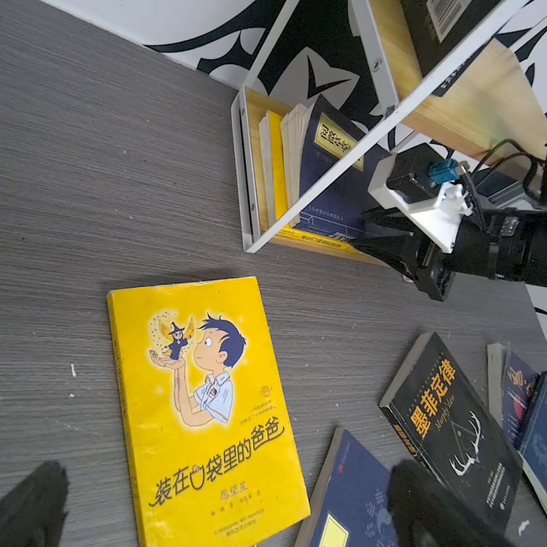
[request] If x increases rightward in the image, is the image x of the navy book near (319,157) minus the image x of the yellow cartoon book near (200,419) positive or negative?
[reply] positive
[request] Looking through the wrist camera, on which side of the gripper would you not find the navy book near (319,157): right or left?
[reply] left
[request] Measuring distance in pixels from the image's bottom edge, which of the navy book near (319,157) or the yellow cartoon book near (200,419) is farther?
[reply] the navy book
